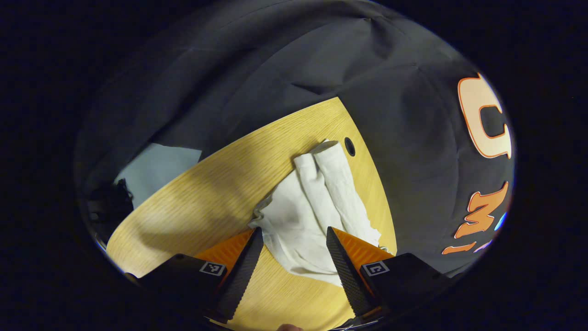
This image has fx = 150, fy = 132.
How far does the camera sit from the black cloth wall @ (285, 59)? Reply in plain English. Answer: The black cloth wall @ (285, 59) sits 0.253 metres from the camera.
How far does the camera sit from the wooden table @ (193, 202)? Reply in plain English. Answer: The wooden table @ (193, 202) sits 0.121 metres from the camera.
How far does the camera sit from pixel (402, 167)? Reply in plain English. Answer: Pixel (402, 167) sits 0.422 metres from the camera.
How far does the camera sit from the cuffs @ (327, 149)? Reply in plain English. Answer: The cuffs @ (327, 149) sits 0.213 metres from the camera.
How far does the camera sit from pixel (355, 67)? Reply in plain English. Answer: Pixel (355, 67) sits 0.268 metres from the camera.
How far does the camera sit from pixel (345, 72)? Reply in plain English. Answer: Pixel (345, 72) sits 0.291 metres from the camera.
